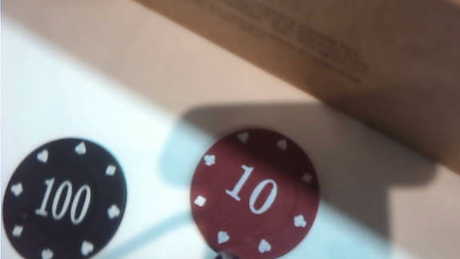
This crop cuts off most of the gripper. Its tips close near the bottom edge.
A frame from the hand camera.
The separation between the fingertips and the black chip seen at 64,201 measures five centimetres.
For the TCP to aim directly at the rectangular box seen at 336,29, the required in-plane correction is two centimetres to the right and six centimetres up.
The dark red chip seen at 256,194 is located two centimetres from the end effector's fingertips.
